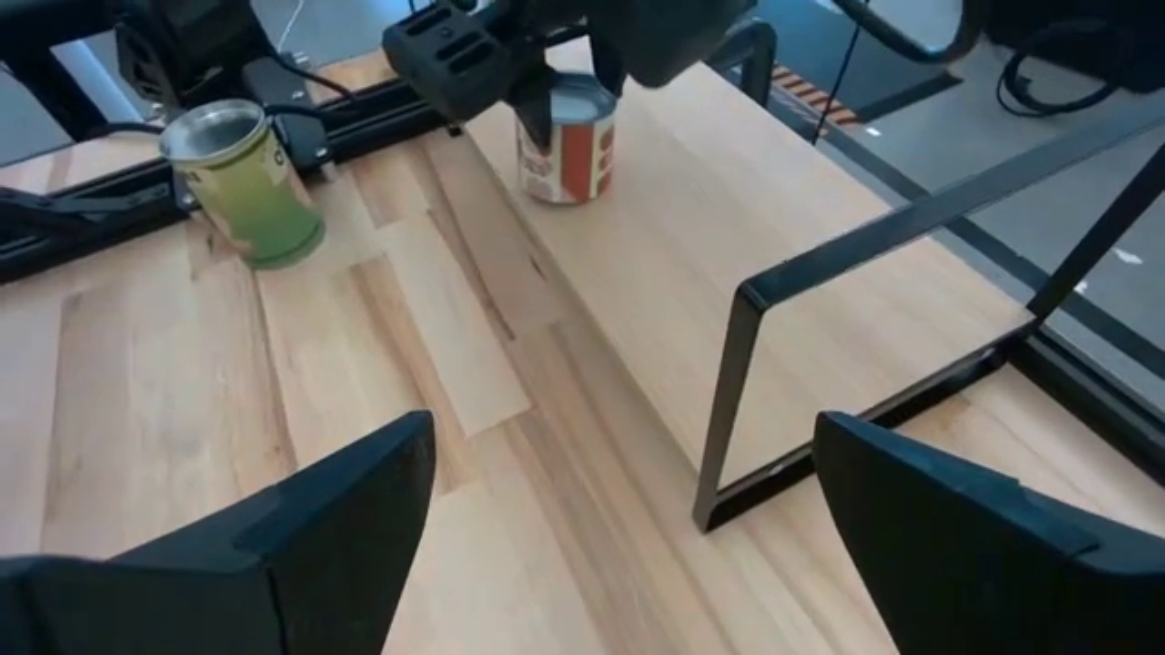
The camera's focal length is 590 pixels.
Tell me if the can @ <224, 153> would slide into a 4 centimeters opening without touching the sides. Yes or no?

No

what depth is the can @ <224, 153> at
Measure in cm. Round it.

37 centimeters

